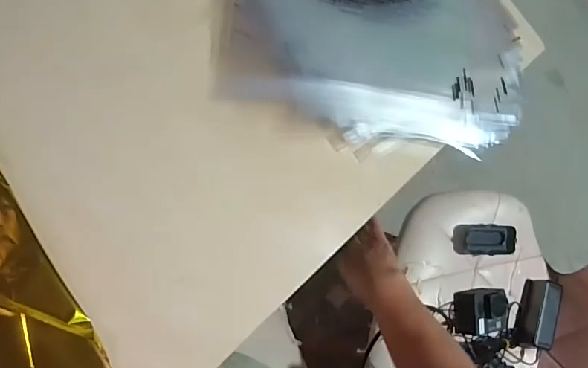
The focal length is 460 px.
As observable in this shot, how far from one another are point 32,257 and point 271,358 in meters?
0.34

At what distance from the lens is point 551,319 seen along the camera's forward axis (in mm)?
732

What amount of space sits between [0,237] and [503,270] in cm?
78.4

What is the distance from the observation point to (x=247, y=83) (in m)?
0.33

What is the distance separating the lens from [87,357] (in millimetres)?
262

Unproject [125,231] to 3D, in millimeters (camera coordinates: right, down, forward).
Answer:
(-113, 28, 291)

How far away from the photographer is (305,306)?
3.562 feet

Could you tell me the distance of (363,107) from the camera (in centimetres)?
34.2

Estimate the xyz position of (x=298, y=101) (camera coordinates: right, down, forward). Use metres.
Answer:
(0.003, -0.061, 0.336)

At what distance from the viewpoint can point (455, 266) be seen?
0.74m

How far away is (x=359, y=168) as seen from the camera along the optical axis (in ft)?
1.14

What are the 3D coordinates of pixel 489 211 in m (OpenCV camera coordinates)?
(0.342, 0.037, 0.755)

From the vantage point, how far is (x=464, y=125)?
1.172ft

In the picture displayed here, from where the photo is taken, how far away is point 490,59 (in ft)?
1.27
